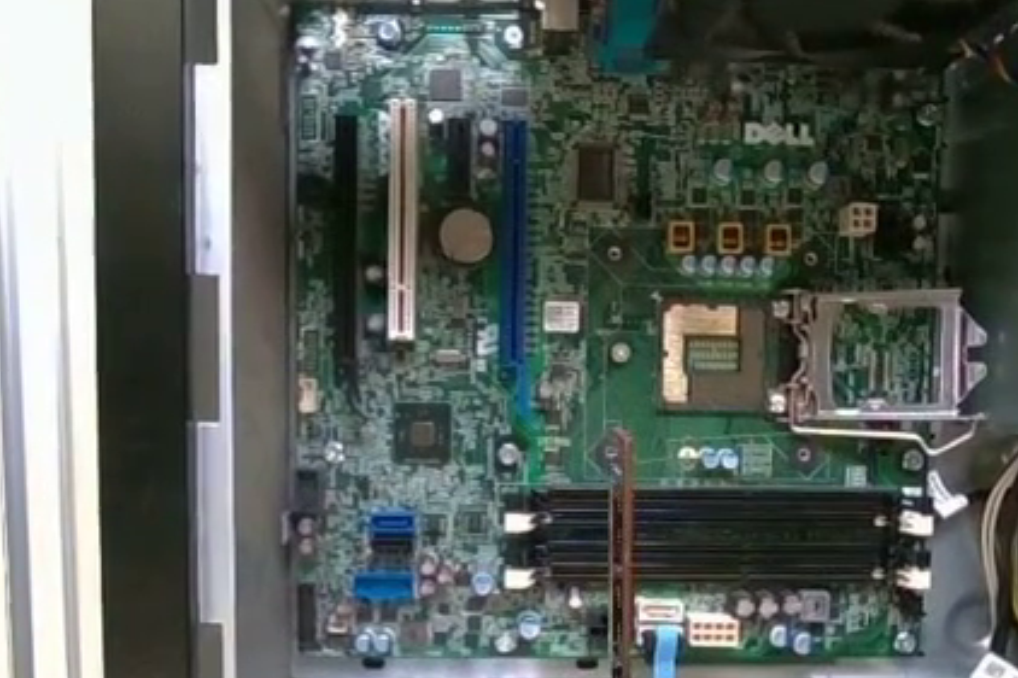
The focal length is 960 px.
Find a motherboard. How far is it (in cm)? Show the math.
Pixel: (568, 242)
Edge pixels: (295, 319), (961, 319)
Span in pixels = 961 - 295 = 666 px
Physical span: about 24.5 cm
Distance from the camera = focal length * physical span / span in pixels = 960 * 24.5 / 666 = 35.3 cm
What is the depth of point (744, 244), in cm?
36.1
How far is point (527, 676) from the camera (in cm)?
38.2
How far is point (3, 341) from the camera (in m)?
0.368
